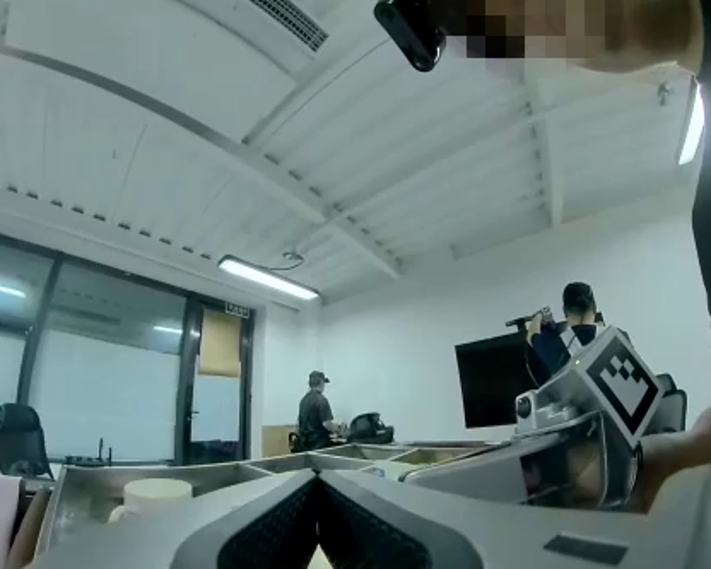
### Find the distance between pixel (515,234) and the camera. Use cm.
That's 272.5 cm.

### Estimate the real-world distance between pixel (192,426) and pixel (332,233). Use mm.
I'd say 2684 mm.

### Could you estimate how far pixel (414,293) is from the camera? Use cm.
Somewhere near 314.7 cm.

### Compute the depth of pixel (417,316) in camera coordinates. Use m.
3.010 m or so.

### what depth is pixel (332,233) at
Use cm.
It's roughly 251.0 cm from the lens.

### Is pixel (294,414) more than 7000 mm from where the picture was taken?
No

